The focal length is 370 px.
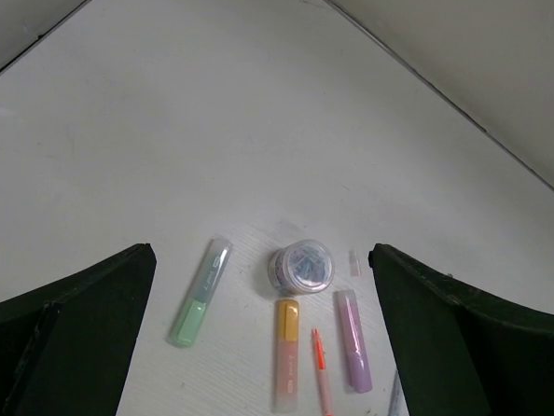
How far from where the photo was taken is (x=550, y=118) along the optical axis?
60.4 cm

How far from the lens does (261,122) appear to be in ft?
1.58

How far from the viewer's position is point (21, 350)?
7.3cm

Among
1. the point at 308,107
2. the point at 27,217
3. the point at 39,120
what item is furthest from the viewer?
the point at 308,107

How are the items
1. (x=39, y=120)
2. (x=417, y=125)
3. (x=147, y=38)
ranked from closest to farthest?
1. (x=39, y=120)
2. (x=147, y=38)
3. (x=417, y=125)

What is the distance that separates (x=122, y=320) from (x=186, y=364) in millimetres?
278

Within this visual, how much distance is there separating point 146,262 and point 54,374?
61mm

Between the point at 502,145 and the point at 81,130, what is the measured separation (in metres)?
0.69

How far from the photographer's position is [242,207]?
436 mm

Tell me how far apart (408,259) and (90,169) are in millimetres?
361

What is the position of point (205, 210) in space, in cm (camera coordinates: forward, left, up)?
(41.9, 8.2, -0.3)

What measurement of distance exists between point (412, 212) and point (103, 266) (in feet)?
1.62

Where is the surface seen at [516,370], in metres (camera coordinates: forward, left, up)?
(0.061, -0.041, -0.028)

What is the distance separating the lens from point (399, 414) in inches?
17.25

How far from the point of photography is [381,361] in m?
0.45

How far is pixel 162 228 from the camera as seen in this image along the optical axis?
0.40 metres

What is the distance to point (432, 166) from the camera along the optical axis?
0.58 meters

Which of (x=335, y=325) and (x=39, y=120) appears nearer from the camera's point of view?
(x=39, y=120)

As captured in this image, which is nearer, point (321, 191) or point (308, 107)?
point (321, 191)

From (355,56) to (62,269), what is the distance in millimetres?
507

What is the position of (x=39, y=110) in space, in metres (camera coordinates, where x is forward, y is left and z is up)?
(0.381, 0.250, 0.102)

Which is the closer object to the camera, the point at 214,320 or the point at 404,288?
the point at 404,288

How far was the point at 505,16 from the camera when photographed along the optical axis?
1.697ft
